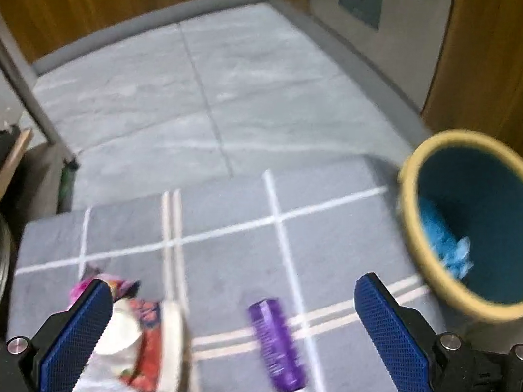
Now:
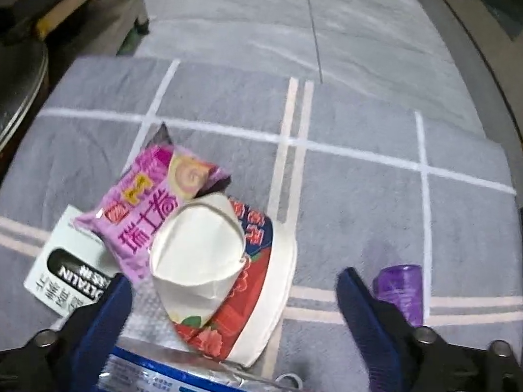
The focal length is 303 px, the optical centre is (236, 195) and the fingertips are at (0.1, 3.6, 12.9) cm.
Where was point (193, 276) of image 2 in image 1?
[114, 348]
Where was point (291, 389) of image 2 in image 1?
out of view
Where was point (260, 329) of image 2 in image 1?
[171, 370]
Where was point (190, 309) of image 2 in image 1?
[121, 366]
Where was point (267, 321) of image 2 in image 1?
[174, 364]
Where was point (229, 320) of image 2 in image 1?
[148, 368]
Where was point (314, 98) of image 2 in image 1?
[182, 202]
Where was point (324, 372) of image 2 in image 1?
[234, 388]
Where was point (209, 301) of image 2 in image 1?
[127, 360]
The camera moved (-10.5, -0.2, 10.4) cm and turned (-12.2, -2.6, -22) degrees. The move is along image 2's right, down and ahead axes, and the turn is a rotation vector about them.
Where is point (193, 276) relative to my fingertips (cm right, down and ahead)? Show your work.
In image 1: (114, 348)
Lens distortion: too large to triangulate
Estimated depth ≈ 14.0 cm
Right of the camera ≈ -2.0 cm
Down from the camera ≈ 3.9 cm
From the fingertips = (right, down, depth) - fingertips = (-2.0, 3.9, 14.0) - (0.1, 3.6, 12.9) = (-2.1, 0.3, 1.1) cm
Between the fingers? maybe
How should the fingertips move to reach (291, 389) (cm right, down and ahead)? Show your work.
In image 1: out of view, so can't triangulate
Estimated depth ≈ 14.2 cm
Right of the camera ≈ 3.1 cm
Down from the camera ≈ 10.8 cm
From the fingertips = (right, down, depth) - fingertips = (3.1, 10.8, 14.2) - (0.1, 3.6, 12.9) = (3.0, 7.2, 1.3) cm
Between the fingers? no
